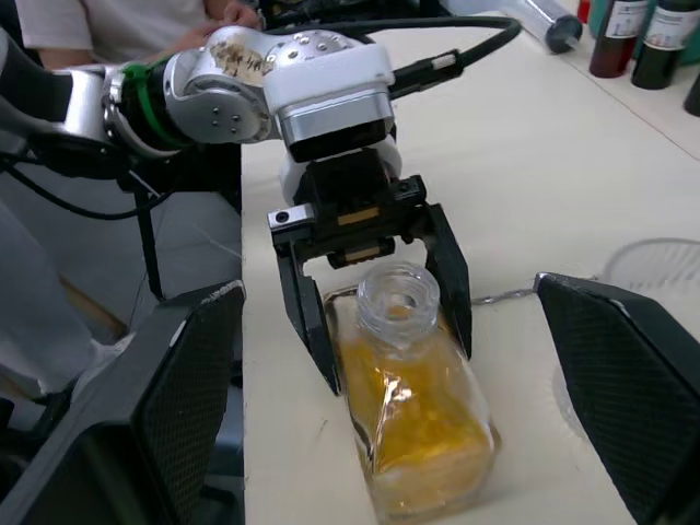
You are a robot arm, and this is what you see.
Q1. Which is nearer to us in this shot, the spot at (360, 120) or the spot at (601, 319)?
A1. spot at (601, 319)

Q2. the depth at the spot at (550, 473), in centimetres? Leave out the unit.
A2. 21.3

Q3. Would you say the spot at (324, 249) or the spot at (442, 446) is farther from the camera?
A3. spot at (324, 249)

